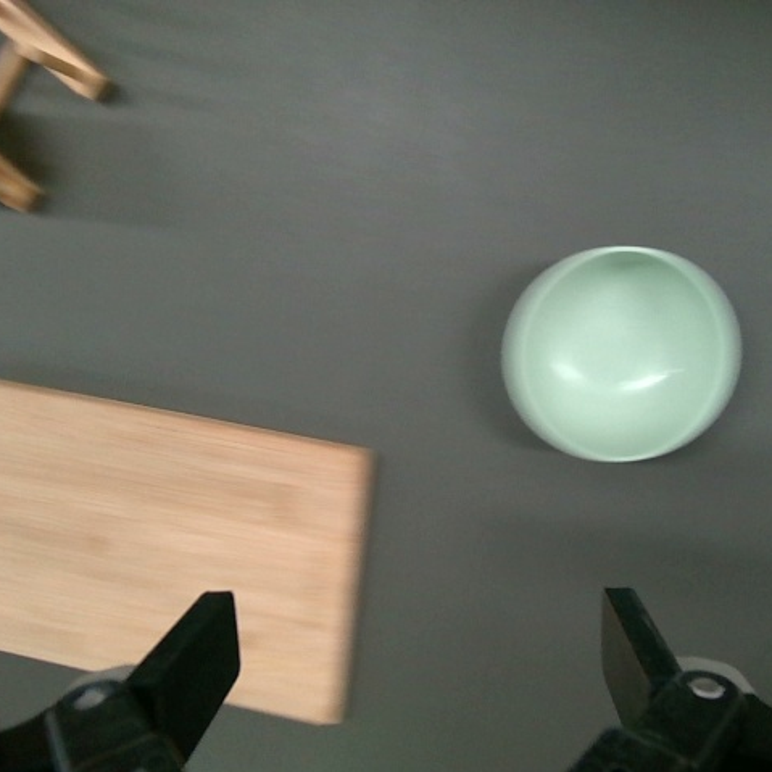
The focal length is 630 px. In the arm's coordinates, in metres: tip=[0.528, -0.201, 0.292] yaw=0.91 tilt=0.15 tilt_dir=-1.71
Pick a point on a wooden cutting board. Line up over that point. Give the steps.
Wooden cutting board: pixel (110, 511)
Where the gripper would land: (500, 411)
Error right in the image ~ -0.314 m
Error up in the image ~ -0.080 m
Image right, in the arm's axes = (cos(yaw), sin(yaw)) = (cos(0.91), sin(0.91)) = (0.614, 0.790)
Image up, in the arm's axes = (-sin(yaw), cos(yaw)) = (-0.790, 0.614)
Move = error right * image right + error up * image up = -0.314 * (0.614, 0.790) + (-0.080) * (-0.790, 0.614) = (-0.130, -0.297) m
Target = tip + move = (0.528, -0.201) + (-0.130, -0.297) = (0.398, -0.498) m
Length of the move = sqrt((-0.130)**2 + (-0.297)**2) = 0.324 m
Lined up before moving (within 0.02 m)? 0.324 >= 0.02, so no
